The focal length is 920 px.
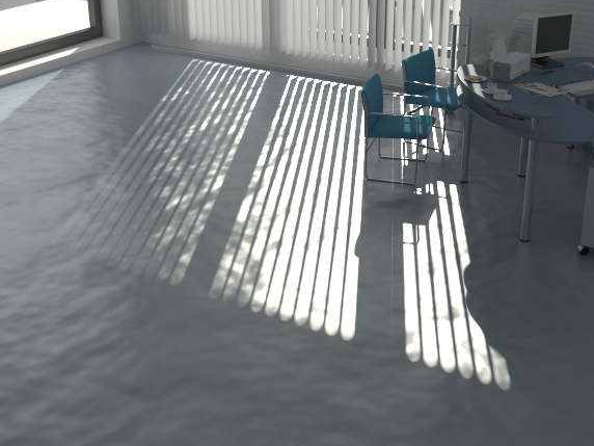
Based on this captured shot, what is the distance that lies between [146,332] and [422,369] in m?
1.52

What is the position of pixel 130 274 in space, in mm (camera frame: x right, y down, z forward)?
(-1024, 318, 5733)

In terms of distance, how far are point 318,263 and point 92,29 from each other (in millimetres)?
6040

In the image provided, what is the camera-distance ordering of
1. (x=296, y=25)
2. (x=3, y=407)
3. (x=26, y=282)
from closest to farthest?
(x=3, y=407)
(x=26, y=282)
(x=296, y=25)

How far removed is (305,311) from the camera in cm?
531

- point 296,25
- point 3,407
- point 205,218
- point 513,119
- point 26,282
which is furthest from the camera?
point 296,25

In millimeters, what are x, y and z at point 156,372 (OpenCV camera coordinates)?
(-717, 762, 4774)

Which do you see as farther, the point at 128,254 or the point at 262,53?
the point at 262,53

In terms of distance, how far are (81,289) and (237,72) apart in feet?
15.7

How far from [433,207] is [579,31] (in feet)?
8.65

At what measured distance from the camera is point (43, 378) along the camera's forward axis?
4741 mm

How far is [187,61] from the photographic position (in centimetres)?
1026

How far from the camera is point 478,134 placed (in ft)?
26.3

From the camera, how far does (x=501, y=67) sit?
6.78 meters

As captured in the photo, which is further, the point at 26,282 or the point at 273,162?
the point at 273,162

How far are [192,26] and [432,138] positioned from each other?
3798 millimetres

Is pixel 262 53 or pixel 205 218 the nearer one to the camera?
pixel 205 218

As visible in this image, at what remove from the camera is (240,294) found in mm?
5494

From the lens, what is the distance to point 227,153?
25.1ft

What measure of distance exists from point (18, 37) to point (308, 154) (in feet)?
13.5

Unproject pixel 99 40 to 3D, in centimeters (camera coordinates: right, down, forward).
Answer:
(-231, -214, 1077)

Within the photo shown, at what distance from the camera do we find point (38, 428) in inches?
172

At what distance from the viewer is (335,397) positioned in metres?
4.56
